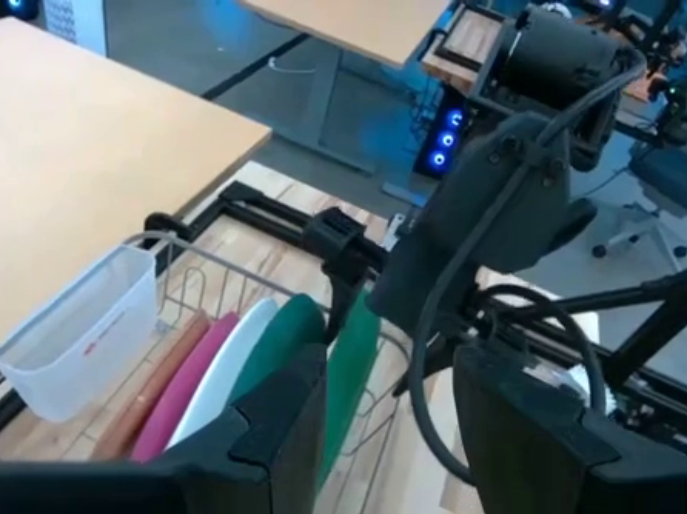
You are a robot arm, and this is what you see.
1. Would turning the camera left swing it away from or toward the salmon plate at <147, 407>?
toward
2. Splitting the photo down the middle, which half would be safe to throw away if the part of the salmon plate at <147, 407> is needed, right or left?
right
